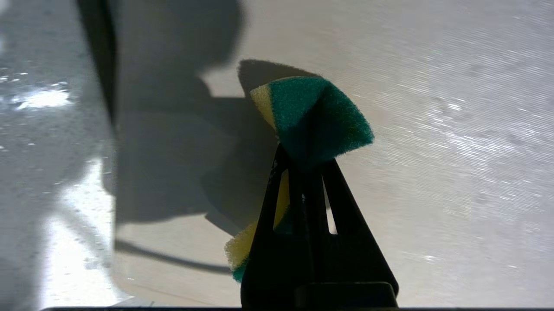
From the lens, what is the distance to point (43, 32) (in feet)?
0.651

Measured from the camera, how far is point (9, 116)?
20.5cm

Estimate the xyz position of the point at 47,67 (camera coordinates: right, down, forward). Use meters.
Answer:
(-0.170, -0.068, 0.205)

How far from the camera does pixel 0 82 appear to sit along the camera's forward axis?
197mm

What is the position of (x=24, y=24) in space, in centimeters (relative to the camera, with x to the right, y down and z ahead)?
(-17.5, -9.4, 19.3)

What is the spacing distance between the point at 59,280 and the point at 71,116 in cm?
15.5

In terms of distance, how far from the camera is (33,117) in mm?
211

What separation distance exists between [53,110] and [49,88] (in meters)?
0.016

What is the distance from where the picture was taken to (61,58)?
0.207 meters

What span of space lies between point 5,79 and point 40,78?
0.064 ft

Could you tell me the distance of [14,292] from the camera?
243 mm

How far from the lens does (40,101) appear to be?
0.687 ft

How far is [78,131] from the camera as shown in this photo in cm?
22.6

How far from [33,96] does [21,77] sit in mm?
14

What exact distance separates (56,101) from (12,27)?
0.172 ft

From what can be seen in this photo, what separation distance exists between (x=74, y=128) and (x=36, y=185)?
56 millimetres

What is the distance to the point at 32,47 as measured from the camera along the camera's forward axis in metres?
0.198

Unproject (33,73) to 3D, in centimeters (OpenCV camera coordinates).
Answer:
(-17.8, -6.3, 20.3)
